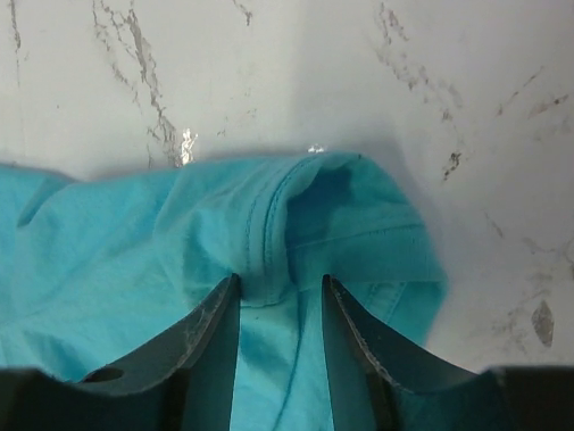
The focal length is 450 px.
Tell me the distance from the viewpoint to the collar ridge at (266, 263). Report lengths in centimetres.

That's 14.9cm.

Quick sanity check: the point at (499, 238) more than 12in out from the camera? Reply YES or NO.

NO

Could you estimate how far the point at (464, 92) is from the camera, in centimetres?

I'd estimate 13.1cm.

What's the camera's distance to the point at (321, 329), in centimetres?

That's 16.4cm.

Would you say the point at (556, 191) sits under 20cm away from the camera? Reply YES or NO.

YES

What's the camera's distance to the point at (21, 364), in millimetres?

Roughly 242mm.

